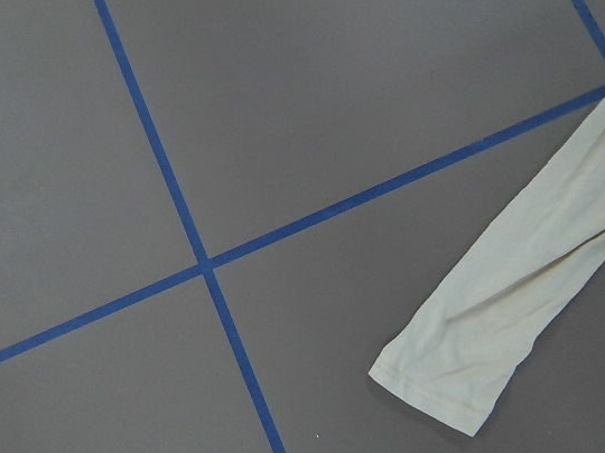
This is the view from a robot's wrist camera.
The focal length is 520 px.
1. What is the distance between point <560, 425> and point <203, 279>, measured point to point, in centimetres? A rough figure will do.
32 centimetres
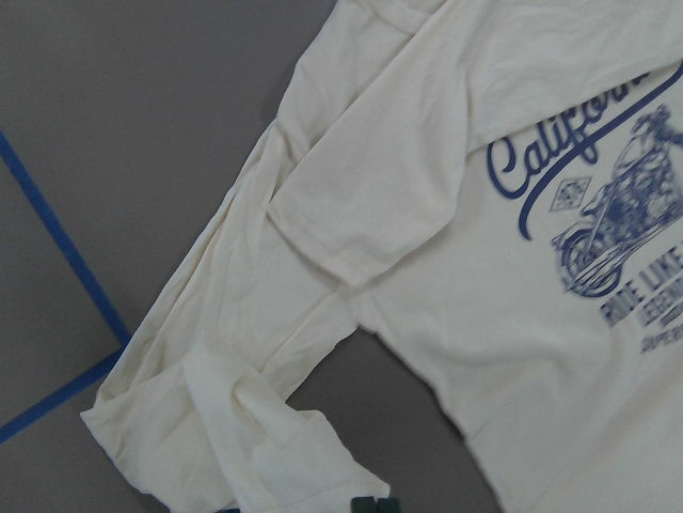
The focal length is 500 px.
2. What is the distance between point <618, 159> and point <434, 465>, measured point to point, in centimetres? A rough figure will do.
26 centimetres
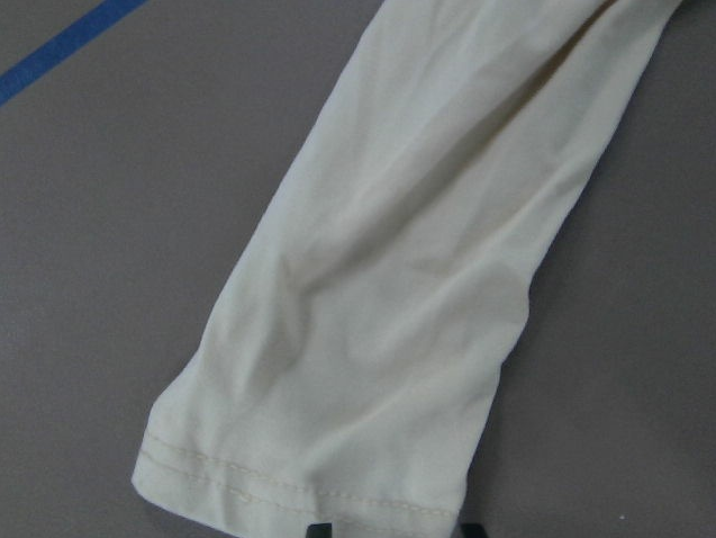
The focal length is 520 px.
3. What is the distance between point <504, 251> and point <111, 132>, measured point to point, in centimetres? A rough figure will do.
14 centimetres
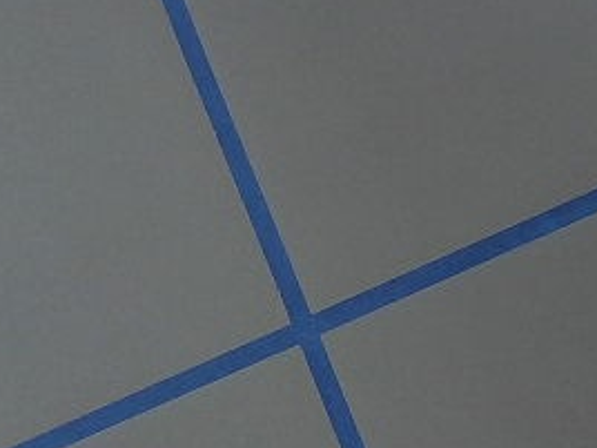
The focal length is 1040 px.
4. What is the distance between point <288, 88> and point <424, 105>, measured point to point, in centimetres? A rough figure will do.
6 centimetres
